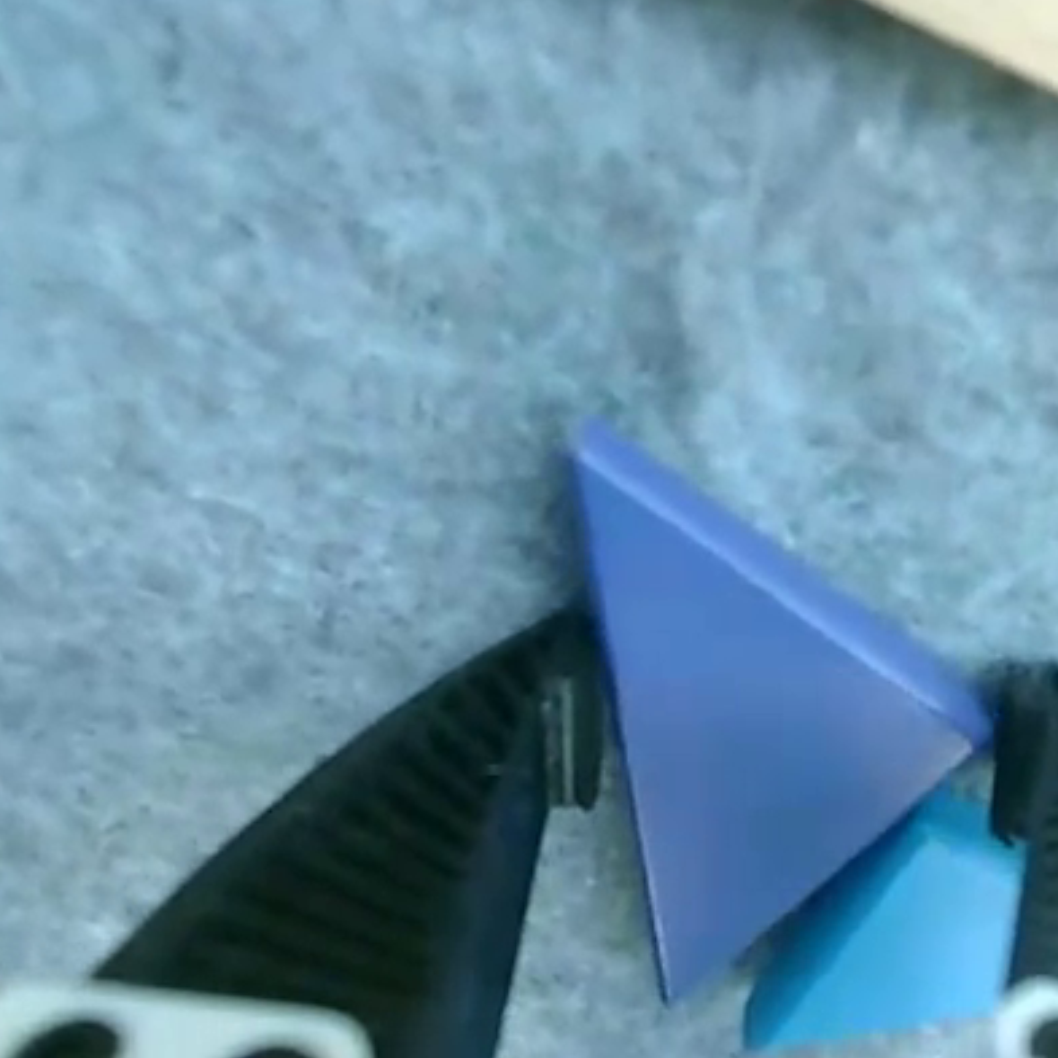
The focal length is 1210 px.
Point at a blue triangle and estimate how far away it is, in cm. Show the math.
Position in the image: (790, 722)
Edge pixels: (617, 714), (938, 658)
Span in pixels = sqrt((938 - 617)^2 + (714 - 658)^2) = 326 px
Physical span: about 2.9 cm
Distance = focal length * physical span / span in pixels = 1210 * 2.9 / 326 = 10.8 cm
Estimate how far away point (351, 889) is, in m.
0.085
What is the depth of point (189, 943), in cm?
7.9
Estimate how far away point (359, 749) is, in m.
0.097
